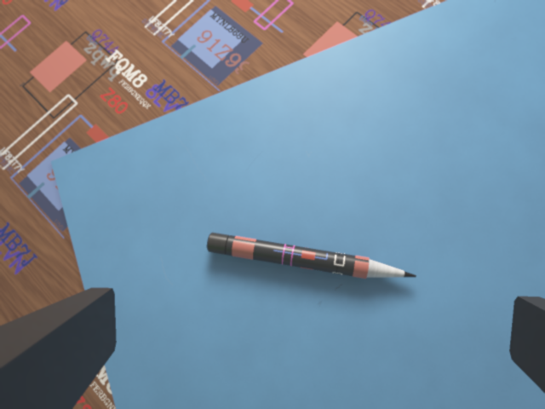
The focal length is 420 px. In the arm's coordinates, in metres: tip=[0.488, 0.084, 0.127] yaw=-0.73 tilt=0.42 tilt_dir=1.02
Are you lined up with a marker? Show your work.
Marker: pixel (301, 256)
Spot straight below the gripper: (311, 322)
Offset right in the picture ≈ -0.007 m
Offset up in the picture ≈ 0.039 m
Picture right, in the arm's axes = (cos(yaw), sin(yaw)) = (cos(-0.73), sin(-0.73)) = (0.745, -0.667)
Picture up, in the arm's axes = (-sin(yaw), cos(yaw)) = (0.667, 0.745)
Move = offset right × picture right + offset up × picture up = -0.007 × (0.745, -0.667) + 0.039 × (0.667, 0.745) = (0.021, 0.034) m
Goal = tip + move = (0.488, 0.084) + (0.021, 0.034) = (0.509, 0.118) m
Distance to move = √(0.021² + 0.034²) = 0.040 m
Lined up (within 0.02 m)? 0.040 ≥ 0.02, so no
